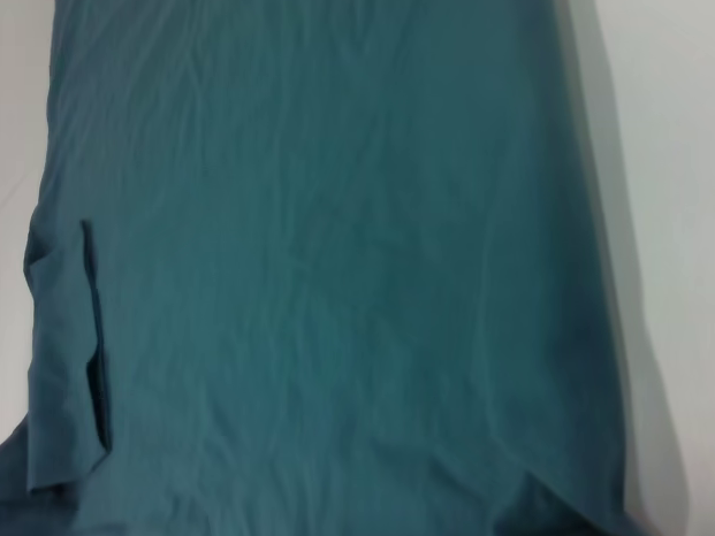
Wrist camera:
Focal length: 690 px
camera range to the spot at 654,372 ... 255 millimeters
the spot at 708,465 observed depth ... 239 millimeters
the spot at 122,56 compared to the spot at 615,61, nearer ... the spot at 615,61
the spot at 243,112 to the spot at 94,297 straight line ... 207 millimeters
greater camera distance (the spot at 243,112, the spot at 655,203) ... the spot at 243,112
